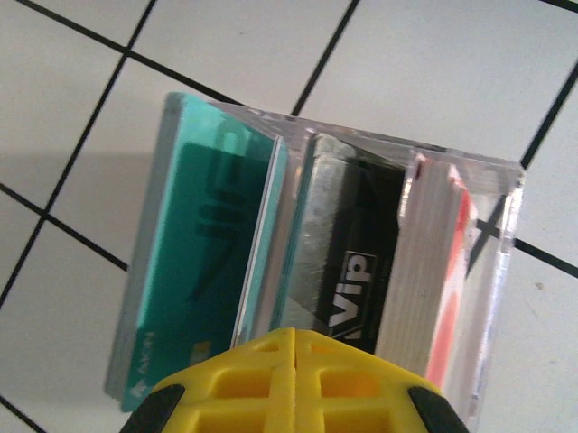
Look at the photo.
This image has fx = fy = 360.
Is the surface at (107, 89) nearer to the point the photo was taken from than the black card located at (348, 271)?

no

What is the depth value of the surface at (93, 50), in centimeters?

19.5 centimeters

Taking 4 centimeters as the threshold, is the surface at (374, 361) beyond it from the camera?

yes

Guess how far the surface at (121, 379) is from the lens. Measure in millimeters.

95 millimeters

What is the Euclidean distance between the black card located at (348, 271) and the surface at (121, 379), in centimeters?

7.3 centimeters

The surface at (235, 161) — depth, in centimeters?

11.1 centimeters

